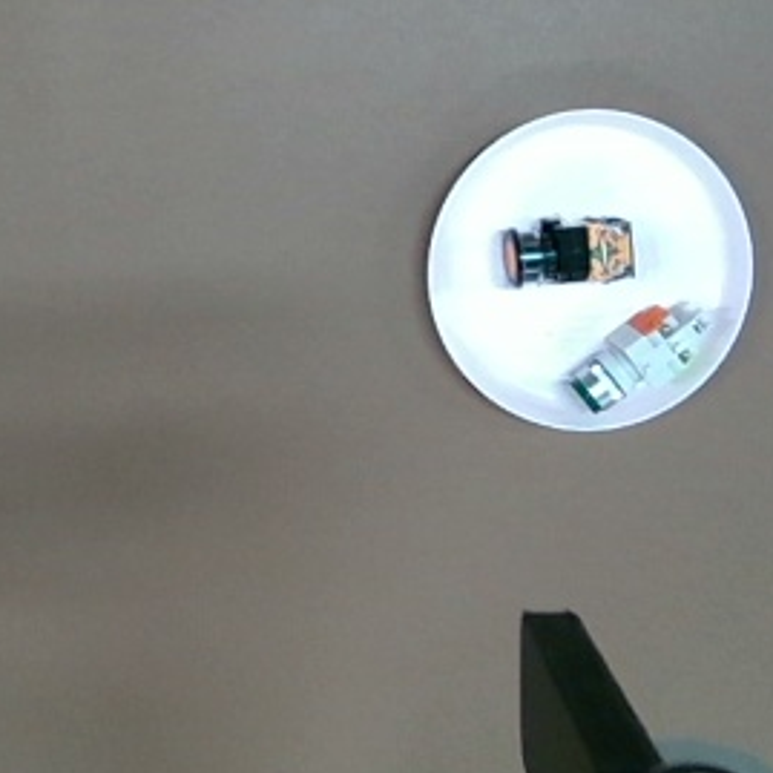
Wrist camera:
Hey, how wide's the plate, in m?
0.184 m
